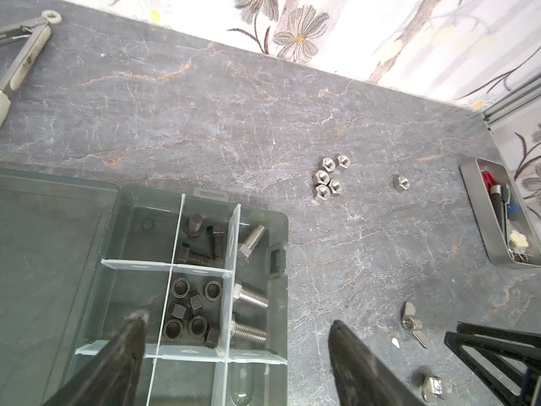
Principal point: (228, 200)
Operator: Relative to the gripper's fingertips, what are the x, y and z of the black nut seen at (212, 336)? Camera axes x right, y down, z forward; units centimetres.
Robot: [-2.5, 8.6, 15.0]
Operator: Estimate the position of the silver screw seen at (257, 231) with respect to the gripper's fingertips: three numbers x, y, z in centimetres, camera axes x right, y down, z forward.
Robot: [2.9, -1.1, 20.8]
